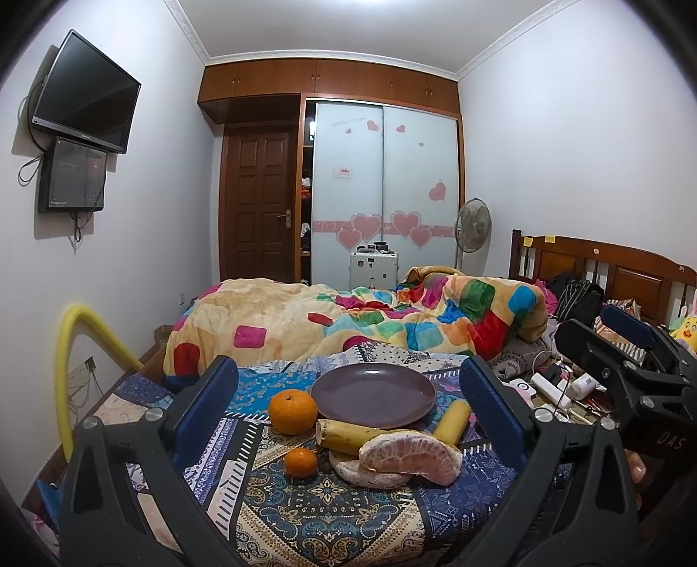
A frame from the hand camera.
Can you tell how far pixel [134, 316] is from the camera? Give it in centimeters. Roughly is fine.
approximately 122 cm
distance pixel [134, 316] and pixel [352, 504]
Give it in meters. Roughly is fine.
approximately 1.66 m
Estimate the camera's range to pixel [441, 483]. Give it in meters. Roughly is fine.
approximately 0.21 m
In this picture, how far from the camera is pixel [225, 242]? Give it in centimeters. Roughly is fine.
approximately 270 cm
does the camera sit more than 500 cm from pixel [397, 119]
no
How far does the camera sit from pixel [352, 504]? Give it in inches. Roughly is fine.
approximately 8 in
